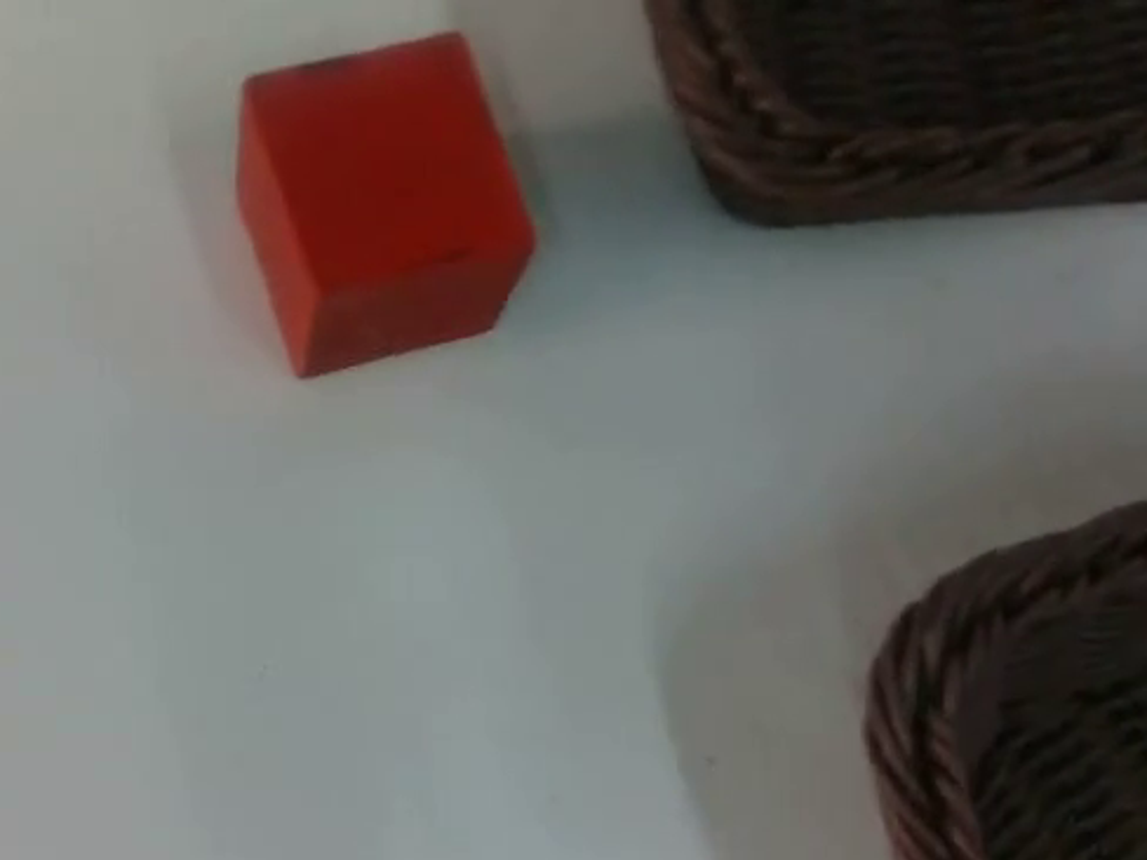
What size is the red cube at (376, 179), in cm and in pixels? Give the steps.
Actual span: about 6.3 cm
Endpoints: (346, 58), (419, 345)
Span in the image = sqrt((419 - 346)^2 + (345 - 58)^2) = 296 px
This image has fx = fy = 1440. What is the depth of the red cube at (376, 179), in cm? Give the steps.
Distance from the camera = focal length * actual span / span in the image = 1440 * 6.3 / 296 = 30.6 cm
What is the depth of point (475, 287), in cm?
30.7
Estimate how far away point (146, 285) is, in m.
0.33
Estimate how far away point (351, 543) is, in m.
0.32
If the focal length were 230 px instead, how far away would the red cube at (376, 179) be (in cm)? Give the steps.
Distance from the camera = focal length * actual span / span in the image = 230 * 6.3 / 296 = 4.9 cm
